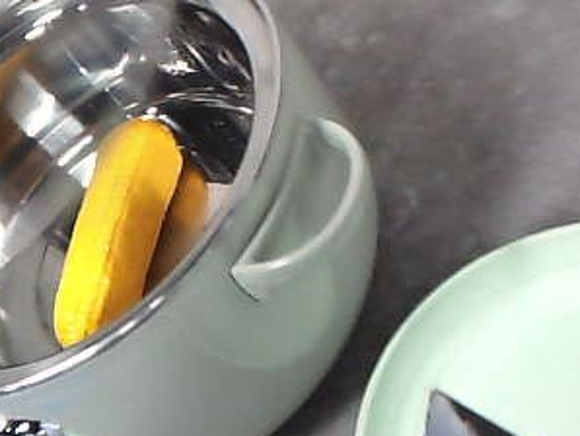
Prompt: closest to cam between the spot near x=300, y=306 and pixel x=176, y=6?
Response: The spot near x=300, y=306

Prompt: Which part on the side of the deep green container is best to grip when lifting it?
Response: Handle

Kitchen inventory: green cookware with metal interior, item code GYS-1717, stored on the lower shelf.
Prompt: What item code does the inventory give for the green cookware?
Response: GYS-1717

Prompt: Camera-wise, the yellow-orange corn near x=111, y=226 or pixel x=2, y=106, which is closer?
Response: The yellow-orange corn near x=111, y=226

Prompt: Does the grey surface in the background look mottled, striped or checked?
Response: Mottled

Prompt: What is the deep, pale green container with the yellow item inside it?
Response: A cooking pot

